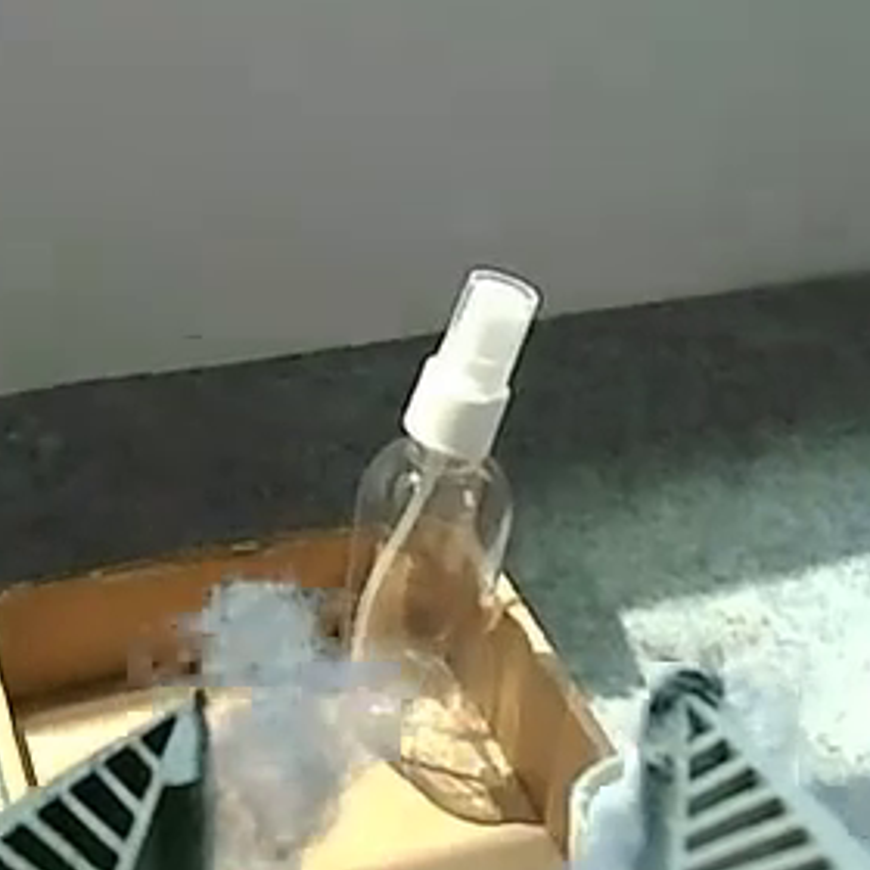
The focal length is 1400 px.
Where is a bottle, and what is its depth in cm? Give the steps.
Location: (433, 504)
Edges: (354, 537), (506, 546)
Size in the image = √((506 − 354)² + (546 − 537)²) = 152 px
Physical size ≈ 4.0 cm
Distance = focal length × physical size / size in the image = 1400 × 4.0 / 152 = 36.8 cm
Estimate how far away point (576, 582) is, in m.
0.468
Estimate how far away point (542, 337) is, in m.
0.567
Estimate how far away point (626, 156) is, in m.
0.533
